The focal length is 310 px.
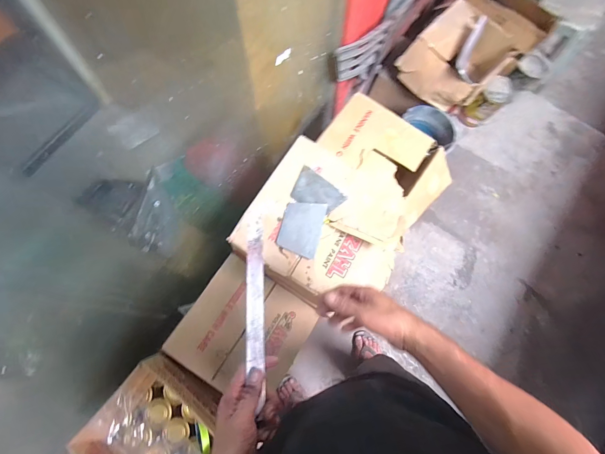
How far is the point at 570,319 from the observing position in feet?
4.664

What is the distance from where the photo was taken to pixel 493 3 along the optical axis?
1323 millimetres

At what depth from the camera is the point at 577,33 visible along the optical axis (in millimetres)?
1480

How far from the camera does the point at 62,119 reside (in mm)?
1245

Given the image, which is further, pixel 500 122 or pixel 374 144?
pixel 500 122

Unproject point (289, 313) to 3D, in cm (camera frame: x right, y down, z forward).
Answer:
(-3.9, 26.7, 95.5)

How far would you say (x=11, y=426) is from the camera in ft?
2.763

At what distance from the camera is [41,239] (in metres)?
1.011

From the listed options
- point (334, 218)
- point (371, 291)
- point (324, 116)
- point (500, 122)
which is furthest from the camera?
point (500, 122)

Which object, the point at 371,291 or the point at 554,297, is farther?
the point at 554,297

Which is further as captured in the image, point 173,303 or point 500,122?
point 500,122

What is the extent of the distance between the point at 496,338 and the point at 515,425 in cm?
125.8

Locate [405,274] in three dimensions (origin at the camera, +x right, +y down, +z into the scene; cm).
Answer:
(47.6, 22.0, 143.2)

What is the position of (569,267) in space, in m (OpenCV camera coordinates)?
(1.270, 0.194, 1.476)

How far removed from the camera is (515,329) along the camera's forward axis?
1.415 metres

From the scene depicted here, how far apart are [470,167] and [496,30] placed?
1.962 ft

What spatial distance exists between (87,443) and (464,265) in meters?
1.514

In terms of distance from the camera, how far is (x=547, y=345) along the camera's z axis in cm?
137.6

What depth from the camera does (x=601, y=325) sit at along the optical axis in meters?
1.358

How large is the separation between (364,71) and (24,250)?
1280 mm

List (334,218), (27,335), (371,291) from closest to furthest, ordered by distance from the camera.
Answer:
(371,291) → (334,218) → (27,335)

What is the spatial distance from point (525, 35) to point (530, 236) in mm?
891

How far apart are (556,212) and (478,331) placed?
2.385 ft
